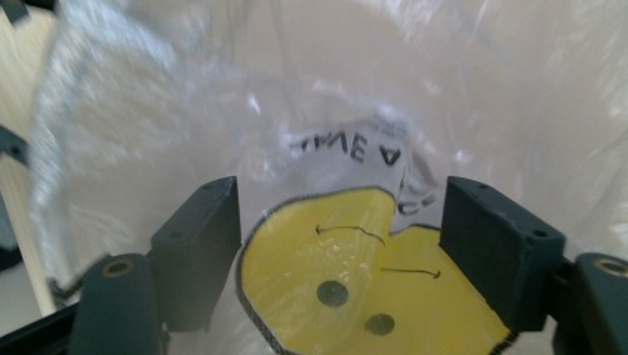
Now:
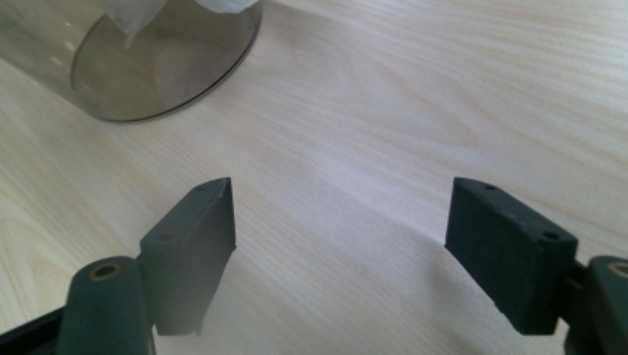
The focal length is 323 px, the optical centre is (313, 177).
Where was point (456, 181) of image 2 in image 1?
on the gripper
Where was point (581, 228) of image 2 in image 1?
out of view
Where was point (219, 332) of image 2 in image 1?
out of view
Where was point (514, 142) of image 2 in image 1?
out of view
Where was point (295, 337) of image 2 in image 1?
out of view
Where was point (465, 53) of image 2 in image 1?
out of view
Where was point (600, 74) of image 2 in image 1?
out of view
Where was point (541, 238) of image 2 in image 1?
on the gripper
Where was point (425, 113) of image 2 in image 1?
out of view
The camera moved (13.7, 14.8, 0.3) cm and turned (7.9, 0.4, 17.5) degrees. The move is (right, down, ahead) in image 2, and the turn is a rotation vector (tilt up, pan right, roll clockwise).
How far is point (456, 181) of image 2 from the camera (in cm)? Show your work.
Match in image 1: it moves with the camera, so can't triangulate
Depth by eye: about 9.3 cm
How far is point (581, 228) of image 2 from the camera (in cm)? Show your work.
Match in image 1: out of view, so can't triangulate
Depth by eye: about 12.0 cm
